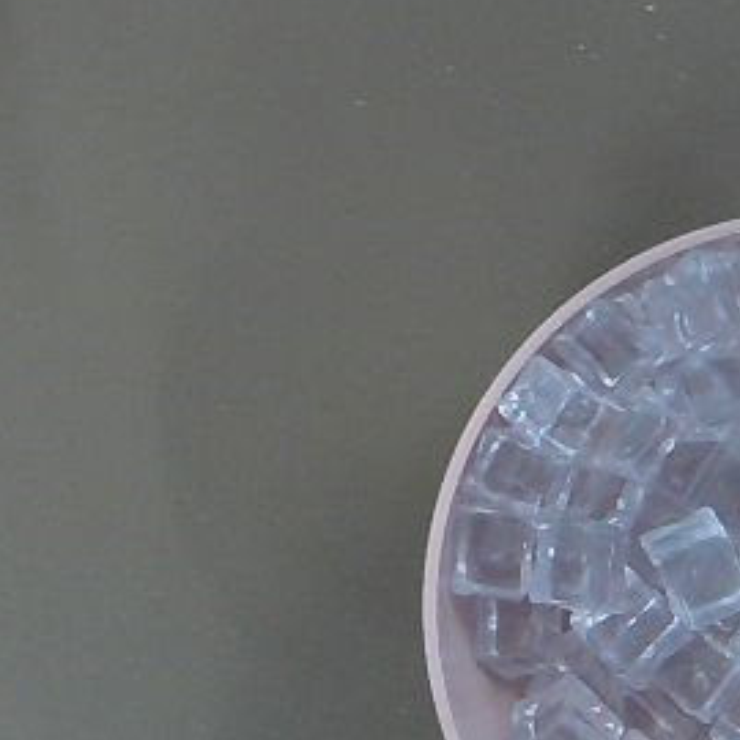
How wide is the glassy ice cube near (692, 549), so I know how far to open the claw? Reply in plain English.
Something like 2.1 centimeters.
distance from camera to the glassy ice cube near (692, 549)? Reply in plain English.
About 34.9 centimeters from the camera.
